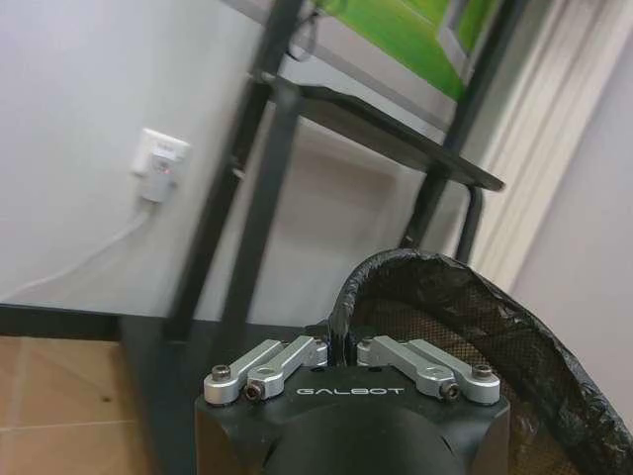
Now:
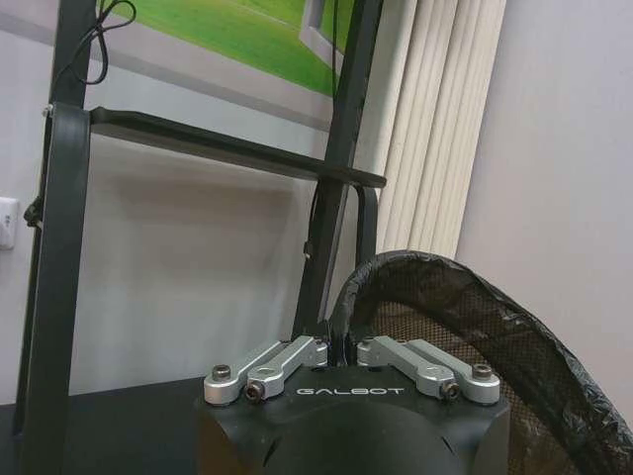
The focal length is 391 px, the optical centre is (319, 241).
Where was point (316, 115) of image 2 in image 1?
[434, 112]
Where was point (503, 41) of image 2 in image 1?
[617, 68]
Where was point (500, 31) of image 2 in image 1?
[616, 58]
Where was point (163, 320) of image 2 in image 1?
[271, 270]
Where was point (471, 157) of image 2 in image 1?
[560, 174]
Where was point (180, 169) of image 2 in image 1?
[315, 141]
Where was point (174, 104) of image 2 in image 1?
[324, 82]
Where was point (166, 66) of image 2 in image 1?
[326, 47]
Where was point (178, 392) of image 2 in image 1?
[277, 334]
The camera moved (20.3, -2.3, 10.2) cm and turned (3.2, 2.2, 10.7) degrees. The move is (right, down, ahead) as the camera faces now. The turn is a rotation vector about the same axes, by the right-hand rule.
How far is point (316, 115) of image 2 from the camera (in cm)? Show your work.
In image 1: (434, 112)
Lens distortion: small
Without the rotation = (434, 112) rotated by (-3.2, -2.2, -10.7) degrees = (393, 120)
Shift in x = 393 - 316 = 77 px
Pixels from centre = 393 - 319 = 74 px
Depth = (focal length * move right - pixels from centre * move ahead) / shift = (391 * 20.3 - 74 * 10.2) / 77 = (7937.3 - 754.8) / 77 = 7182.5 / 77 = 93.3 cm
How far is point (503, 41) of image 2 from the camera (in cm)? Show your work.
In image 1: (617, 68)
Lens distortion: small
Without the rotation = (617, 68) rotated by (-3.2, -2.2, -10.7) degrees = (554, 50)
Shift in x = 554 - 503 = 51 px
Pixels from centre = 554 - 319 = 235 px
Depth = (focal length * move right - pixels from centre * move ahead) / shift = (391 * 20.3 - 235 * 10.2) / 51 = (7937.3 - 2397) / 51 = 5540.3 / 51 = 108.6 cm
